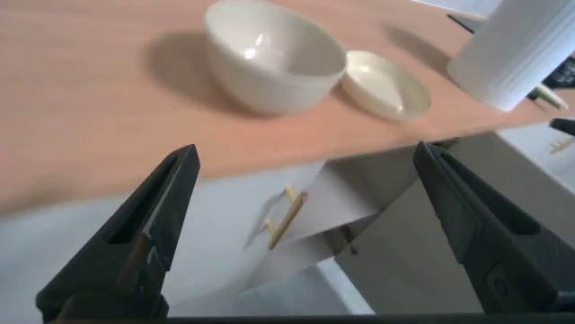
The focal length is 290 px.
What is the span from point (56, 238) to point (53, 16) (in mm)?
236

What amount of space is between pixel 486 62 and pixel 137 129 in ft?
1.90

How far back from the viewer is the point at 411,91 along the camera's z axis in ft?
1.45

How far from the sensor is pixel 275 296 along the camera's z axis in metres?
0.95

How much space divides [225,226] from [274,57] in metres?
0.22

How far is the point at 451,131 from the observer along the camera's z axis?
1.435 ft

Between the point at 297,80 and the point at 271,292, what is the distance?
2.851ft

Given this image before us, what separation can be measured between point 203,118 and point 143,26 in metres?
0.18

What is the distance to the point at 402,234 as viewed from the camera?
0.74 m

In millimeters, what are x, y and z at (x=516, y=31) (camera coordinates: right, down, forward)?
(380, -220, 478)

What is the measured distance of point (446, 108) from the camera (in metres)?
0.49

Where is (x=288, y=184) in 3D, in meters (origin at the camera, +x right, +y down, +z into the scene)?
(0.003, 0.023, 0.359)

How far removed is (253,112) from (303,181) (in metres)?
0.12

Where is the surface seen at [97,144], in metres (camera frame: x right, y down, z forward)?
(-0.134, -0.015, 0.206)

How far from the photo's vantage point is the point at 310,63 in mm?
334

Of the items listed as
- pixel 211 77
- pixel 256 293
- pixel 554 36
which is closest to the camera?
pixel 211 77

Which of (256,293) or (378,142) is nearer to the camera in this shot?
(378,142)

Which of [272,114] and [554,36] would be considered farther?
[554,36]

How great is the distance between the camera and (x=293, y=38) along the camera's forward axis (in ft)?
1.10

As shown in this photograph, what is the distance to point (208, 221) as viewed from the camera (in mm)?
338

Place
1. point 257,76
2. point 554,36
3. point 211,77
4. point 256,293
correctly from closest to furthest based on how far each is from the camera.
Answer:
point 257,76, point 211,77, point 554,36, point 256,293

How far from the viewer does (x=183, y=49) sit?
0.34 m

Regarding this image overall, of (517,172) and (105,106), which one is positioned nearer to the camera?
(105,106)
